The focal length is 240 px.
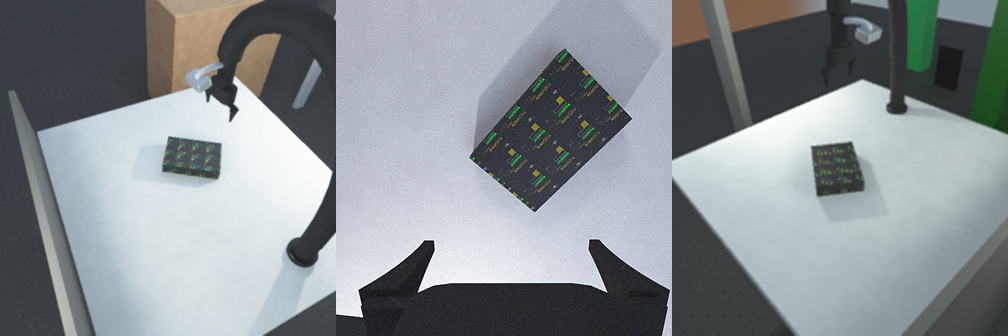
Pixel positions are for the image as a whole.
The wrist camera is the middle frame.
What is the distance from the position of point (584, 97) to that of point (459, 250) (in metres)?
0.361

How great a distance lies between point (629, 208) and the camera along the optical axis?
17.76 inches

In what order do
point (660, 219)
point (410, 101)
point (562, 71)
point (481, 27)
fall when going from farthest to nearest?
point (660, 219)
point (410, 101)
point (481, 27)
point (562, 71)

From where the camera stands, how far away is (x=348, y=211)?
463mm

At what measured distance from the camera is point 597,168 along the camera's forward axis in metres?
0.428

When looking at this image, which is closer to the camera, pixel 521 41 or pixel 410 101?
pixel 521 41

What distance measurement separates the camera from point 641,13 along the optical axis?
35.5 cm

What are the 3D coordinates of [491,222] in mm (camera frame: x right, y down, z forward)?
(-25, 103, 464)

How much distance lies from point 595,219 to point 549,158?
170mm

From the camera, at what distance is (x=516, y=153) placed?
1.236 ft

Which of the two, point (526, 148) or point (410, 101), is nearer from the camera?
point (526, 148)

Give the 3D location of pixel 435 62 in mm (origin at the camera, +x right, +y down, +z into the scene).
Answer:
(-107, -164, 380)

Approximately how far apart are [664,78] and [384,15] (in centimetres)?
43.7

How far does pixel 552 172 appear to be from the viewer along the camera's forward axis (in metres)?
0.385

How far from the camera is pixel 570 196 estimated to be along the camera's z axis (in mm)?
445

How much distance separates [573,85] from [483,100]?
14.1 cm

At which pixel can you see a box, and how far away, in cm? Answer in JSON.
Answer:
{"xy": [550, 132], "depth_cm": 36.6}

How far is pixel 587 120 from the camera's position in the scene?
0.359 m
